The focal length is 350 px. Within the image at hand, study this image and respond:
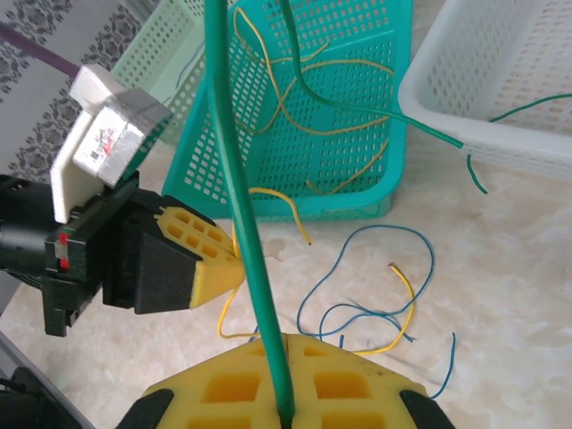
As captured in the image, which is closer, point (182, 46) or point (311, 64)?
point (311, 64)

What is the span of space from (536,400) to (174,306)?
0.263 meters

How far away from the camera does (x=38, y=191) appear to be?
205 millimetres

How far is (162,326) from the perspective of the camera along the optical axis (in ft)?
1.471

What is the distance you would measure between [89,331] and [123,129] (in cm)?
45.7

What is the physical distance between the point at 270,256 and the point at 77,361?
32.9 cm

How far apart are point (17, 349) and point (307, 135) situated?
1.920 feet

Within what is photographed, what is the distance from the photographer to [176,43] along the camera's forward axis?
0.751 meters

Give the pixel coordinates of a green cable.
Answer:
(237, 206)

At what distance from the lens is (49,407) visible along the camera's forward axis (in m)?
0.468

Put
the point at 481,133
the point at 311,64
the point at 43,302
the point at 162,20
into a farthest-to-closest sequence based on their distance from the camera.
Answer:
the point at 162,20, the point at 311,64, the point at 481,133, the point at 43,302

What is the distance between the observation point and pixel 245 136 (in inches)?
19.19

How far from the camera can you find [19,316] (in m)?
0.613

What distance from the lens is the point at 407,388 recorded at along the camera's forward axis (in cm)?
6.3

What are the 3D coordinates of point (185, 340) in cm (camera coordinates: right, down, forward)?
(-12.1, 14.8, 42.2)

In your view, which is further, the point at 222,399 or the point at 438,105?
the point at 438,105

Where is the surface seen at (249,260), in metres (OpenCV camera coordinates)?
(-0.006, 0.007, 0.055)

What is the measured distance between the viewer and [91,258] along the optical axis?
174mm
